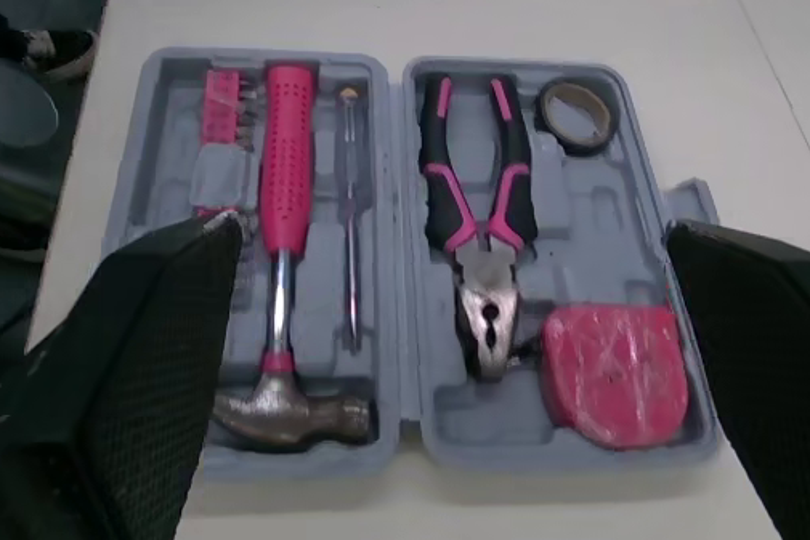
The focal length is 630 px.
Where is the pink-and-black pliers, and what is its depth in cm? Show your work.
Location: (485, 258)
Edges: (426, 230), (535, 221)
Apparent span = sqrt((535 - 426)^2 + (230 - 221)^2) = 109 px
Real span: about 4.8 cm
Distance from the camera = focal length * real span / apparent span = 630 * 4.8 / 109 = 27.7 cm
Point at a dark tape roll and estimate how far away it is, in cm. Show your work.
Location: (567, 90)
Edges: (541, 90), (606, 144)
Apparent span = sqrt((606 - 541)^2 + (144 - 90)^2) = 85 px
Real span: about 4.3 cm
Distance from the camera = focal length * real span / apparent span = 630 * 4.3 / 85 = 31.9 cm
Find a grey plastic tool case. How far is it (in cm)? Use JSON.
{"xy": [603, 213], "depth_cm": 29.7}
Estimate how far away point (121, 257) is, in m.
0.07
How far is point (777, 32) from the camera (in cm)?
39.3
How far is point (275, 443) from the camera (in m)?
0.22
